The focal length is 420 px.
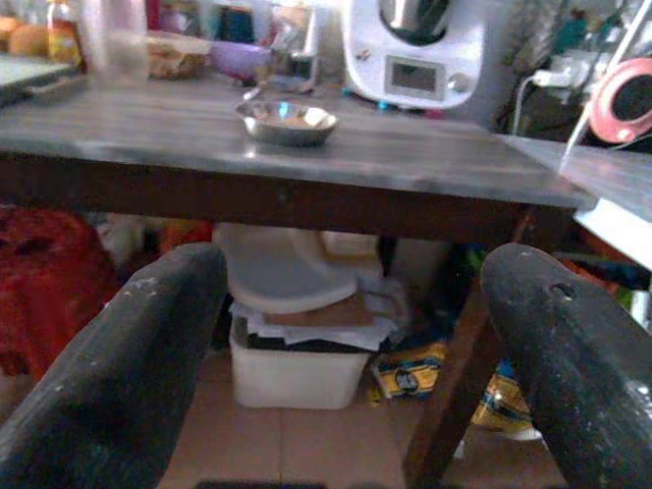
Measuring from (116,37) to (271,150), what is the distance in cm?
37.6

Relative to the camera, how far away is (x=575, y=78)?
2.751 ft

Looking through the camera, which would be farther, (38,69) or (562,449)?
(38,69)

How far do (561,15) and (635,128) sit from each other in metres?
0.302

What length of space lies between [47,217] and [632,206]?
89.9 centimetres

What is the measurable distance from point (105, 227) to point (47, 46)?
1.326 ft

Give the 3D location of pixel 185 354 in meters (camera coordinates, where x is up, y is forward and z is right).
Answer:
(-0.020, 0.074, -0.026)

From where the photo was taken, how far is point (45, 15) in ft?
2.359

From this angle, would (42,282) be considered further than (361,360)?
No

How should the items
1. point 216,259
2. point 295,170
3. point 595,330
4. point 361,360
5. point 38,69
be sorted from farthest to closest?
point 361,360 > point 38,69 > point 295,170 > point 216,259 > point 595,330

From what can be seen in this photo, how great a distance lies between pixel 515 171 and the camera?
55.2 centimetres

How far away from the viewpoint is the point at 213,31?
3.041ft

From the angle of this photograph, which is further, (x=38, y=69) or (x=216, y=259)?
(x=38, y=69)

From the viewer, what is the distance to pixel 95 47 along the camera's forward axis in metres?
0.636

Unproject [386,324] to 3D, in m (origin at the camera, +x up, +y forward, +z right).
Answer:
(-0.185, 0.927, 0.125)

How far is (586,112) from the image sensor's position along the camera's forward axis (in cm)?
79.0

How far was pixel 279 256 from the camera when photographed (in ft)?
3.347

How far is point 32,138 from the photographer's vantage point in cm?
40.4

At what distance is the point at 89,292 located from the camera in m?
0.682

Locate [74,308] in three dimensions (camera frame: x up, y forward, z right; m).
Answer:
(-0.104, 0.644, -0.402)

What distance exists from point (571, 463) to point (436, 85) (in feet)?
2.735

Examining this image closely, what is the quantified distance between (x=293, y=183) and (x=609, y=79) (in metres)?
0.644

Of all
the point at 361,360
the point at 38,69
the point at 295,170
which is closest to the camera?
the point at 295,170
